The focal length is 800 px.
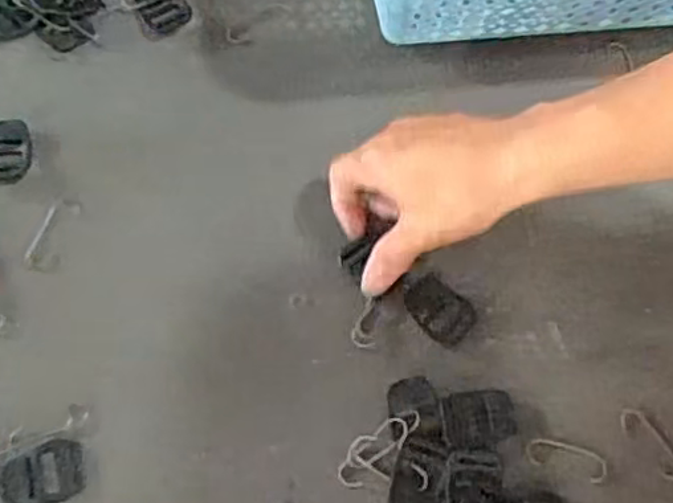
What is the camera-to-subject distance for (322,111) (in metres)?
0.485

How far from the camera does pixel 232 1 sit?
20.01 inches

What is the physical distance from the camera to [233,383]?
42.9 cm

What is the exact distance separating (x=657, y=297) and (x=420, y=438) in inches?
6.13

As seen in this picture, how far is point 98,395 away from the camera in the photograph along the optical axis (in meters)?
0.430

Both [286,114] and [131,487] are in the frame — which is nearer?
[131,487]

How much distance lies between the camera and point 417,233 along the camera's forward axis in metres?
0.396

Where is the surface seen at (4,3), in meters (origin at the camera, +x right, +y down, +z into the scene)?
(-0.205, -0.154, 0.503)

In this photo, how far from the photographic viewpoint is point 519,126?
1.183 feet

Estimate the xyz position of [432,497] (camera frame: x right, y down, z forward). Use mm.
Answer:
(48, 123, 403)

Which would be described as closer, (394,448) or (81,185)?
(394,448)

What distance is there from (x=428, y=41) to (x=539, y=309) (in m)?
0.180

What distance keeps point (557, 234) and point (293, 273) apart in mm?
152

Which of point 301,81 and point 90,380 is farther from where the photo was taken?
point 301,81

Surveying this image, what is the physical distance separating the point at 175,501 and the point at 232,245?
0.449 feet

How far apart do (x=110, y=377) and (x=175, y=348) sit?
3.6 cm

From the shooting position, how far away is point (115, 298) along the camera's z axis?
44.5cm

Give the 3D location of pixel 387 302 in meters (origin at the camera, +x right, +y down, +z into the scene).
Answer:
(0.028, 0.028, 0.438)

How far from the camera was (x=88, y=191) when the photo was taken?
467 mm

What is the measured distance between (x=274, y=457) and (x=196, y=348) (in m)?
0.071

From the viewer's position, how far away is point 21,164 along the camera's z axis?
47.3cm
